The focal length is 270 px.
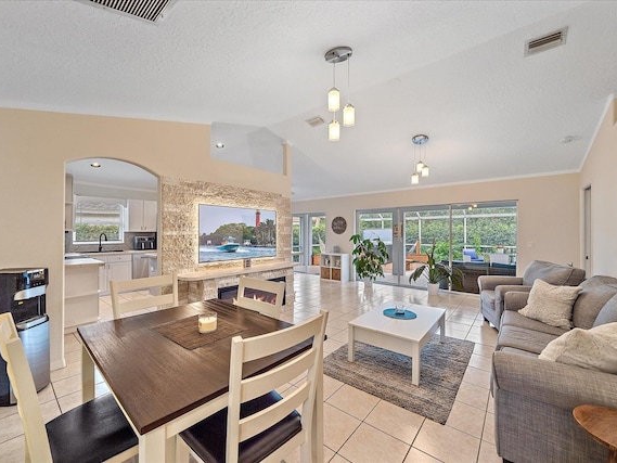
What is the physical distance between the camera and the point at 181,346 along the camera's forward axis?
4.57 ft

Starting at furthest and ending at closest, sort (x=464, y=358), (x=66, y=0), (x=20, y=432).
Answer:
(x=464, y=358) > (x=20, y=432) > (x=66, y=0)

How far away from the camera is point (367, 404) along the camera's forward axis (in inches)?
83.6

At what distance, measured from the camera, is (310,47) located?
2.27 meters

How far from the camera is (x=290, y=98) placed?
3.24 meters

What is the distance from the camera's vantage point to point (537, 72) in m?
2.79

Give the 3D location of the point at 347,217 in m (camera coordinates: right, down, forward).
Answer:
(1.11, -0.40, 7.44)

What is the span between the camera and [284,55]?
92.9 inches

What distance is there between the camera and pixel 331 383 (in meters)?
2.43

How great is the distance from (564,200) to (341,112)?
4352mm

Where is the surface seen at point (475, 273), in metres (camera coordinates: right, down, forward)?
(3.54, 0.89, 5.53)

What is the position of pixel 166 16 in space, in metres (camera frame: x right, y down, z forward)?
(-0.90, -1.36, 1.71)

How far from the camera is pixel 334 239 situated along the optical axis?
305 inches

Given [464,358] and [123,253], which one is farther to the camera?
[123,253]

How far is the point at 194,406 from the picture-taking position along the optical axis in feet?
3.14

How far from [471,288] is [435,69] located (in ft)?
14.8

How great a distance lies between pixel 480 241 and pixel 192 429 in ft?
19.8

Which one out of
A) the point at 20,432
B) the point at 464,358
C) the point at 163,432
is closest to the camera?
the point at 163,432

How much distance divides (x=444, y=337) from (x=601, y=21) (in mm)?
3328

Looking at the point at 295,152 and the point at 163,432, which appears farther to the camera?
the point at 295,152

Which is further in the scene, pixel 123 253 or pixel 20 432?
pixel 123 253

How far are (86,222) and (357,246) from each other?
624cm

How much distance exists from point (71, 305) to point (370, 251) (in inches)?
222
